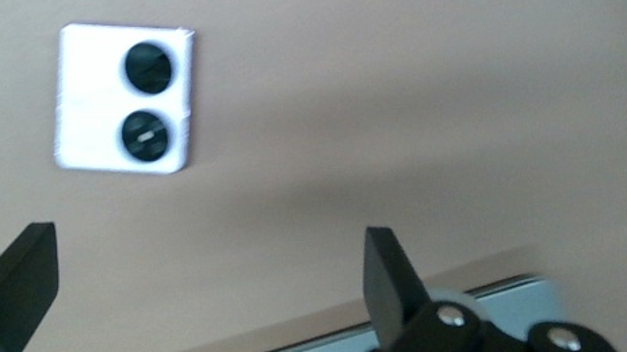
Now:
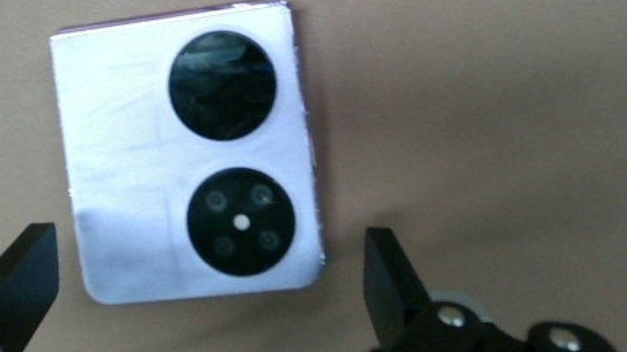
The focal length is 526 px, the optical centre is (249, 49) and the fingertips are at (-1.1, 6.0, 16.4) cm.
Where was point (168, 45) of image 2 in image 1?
[126, 43]
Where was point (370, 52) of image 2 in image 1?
[230, 64]
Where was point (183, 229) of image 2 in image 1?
[115, 135]
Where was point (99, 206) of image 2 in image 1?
[74, 117]
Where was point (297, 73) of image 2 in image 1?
[185, 70]
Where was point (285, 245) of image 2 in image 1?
[164, 152]
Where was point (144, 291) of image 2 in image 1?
[88, 163]
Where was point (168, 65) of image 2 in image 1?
[125, 52]
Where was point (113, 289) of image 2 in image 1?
[71, 159]
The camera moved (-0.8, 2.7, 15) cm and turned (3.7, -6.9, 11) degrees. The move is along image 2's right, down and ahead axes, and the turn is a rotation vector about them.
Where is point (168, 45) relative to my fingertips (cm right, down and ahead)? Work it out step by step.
Same point in image 1: (126, 43)
Lens distortion: small
Corrected for the turn = (126, 43) rotated by (-3.7, 6.9, -11) degrees = (195, 94)
Shift in y = 94 - 45 = 49 px
Pixels from centre = 94 - 49 = 45 px
Depth = (focal length * move down - pixels from centre * move ahead) / shift = (526 * 2.7 - 45 * 15) / 49 = (1420.2 - 675) / 49 = 745.2 / 49 = 15.2 cm
Right of the camera = (x - centre x) * depth / focal length = (168 - 249) * 15.2 / 526 = -2.3 cm
Down from the camera = (y - centre y) * depth / focal length = (45 - 49) * 15.2 / 526 = -0.1 cm
Offset = (right, down, depth) - fingertips = (-2.3, -0.1, 15.2) - (-1.1, 6.0, 16.4) = (-1.2, -6.1, -1.2) cm
Would closing now pinch that exact spot? no
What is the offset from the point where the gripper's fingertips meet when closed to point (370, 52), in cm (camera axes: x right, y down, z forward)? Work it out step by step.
Same point in image 1: (230, 64)
Lens distortion: small
Corrected for the turn = (230, 64) rotated by (-3.7, 6.9, -11) degrees = (300, 95)
Shift in x = 300 - 370 = -70 px
Pixels from centre = 300 - 249 = 51 px
Depth = (focal length * move right - pixels from centre * move ahead) / shift = (526 * (-0.8) - 51 * 15) / (-70) = (-420.8 - 765) / (-70) = -1185.8 / (-70) = 16.9 cm
Right of the camera = (x - centre x) * depth / focal length = (370 - 249) * 16.9 / 526 = 3.9 cm
Down from the camera = (y - centre y) * depth / focal length = (52 - 49) * 16.9 / 526 = 0.1 cm
Offset = (right, down, depth) - fingertips = (3.9, 0.1, 16.9) - (-1.1, 6.0, 16.4) = (5.0, -5.9, 0.5) cm
Would closing now pinch that exact spot? no
